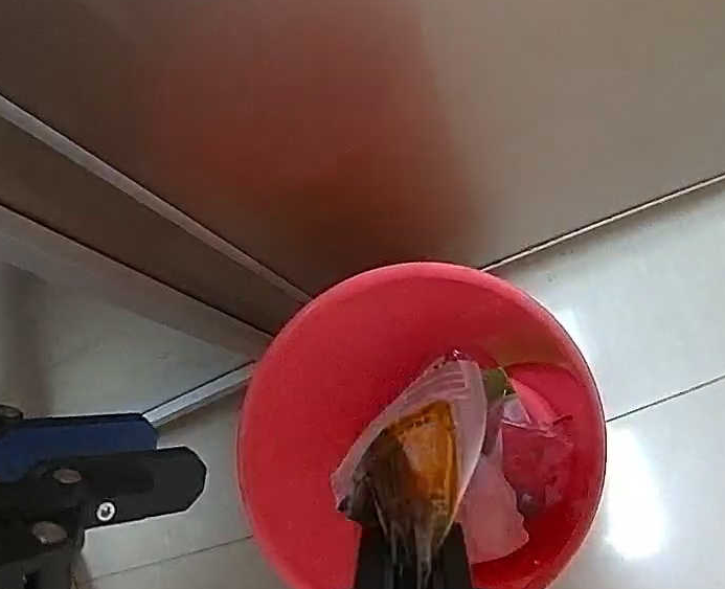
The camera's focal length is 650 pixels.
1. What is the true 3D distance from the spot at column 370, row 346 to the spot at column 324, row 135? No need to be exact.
155 mm.
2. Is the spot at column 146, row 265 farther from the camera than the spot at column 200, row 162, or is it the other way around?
The spot at column 146, row 265.
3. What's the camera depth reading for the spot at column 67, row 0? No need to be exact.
181 mm.
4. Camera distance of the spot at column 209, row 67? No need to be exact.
237 mm.
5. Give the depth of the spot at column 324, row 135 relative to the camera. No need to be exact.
302 mm.
